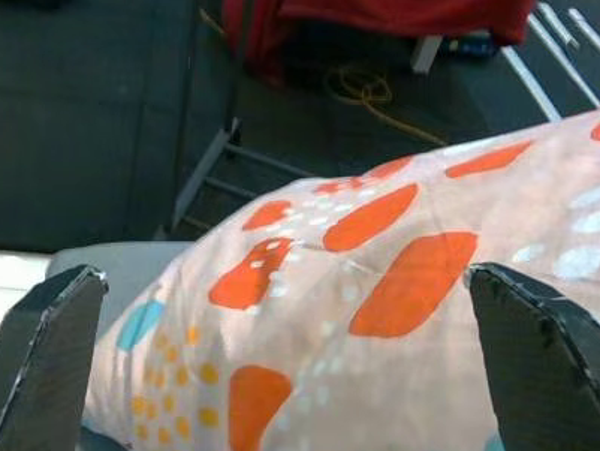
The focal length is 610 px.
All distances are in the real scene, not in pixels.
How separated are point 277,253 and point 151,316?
0.13 m

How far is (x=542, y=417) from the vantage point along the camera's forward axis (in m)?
0.09

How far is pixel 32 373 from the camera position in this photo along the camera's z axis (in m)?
0.08

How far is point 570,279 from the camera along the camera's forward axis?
0.645ft

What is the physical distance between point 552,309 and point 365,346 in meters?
0.15

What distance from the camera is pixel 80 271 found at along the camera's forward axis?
0.345ft

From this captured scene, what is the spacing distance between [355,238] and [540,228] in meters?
0.09

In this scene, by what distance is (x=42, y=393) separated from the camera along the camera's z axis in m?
0.08

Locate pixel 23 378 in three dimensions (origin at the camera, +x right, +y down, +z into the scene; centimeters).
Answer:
(-3.5, 1.9, 7.5)

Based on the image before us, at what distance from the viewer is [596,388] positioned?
8.1 centimetres

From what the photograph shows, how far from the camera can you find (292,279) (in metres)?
0.31

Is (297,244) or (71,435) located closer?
(71,435)

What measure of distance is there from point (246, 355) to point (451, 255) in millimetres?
116

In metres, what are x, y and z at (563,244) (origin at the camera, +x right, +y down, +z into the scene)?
(0.087, 0.006, 0.213)

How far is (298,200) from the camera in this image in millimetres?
389

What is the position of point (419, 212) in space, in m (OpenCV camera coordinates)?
(0.052, -0.006, 0.277)

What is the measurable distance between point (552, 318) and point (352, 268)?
0.18 m

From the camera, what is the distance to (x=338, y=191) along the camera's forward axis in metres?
0.37

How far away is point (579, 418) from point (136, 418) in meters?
0.37
